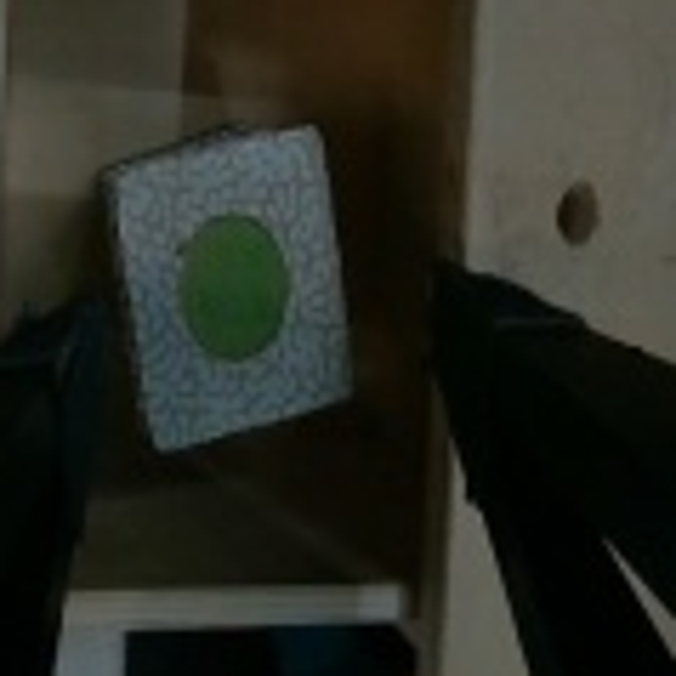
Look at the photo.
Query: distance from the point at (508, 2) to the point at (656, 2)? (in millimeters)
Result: Around 29 mm, point to point.
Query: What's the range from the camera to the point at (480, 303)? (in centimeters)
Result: I'd say 12.8 cm.
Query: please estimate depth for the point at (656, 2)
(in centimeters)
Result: Roughly 15.4 cm from the viewpoint.
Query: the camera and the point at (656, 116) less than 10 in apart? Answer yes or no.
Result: yes
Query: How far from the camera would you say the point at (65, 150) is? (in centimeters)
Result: That's 23.0 cm.
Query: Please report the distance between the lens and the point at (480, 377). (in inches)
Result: It's 5.1 in away.
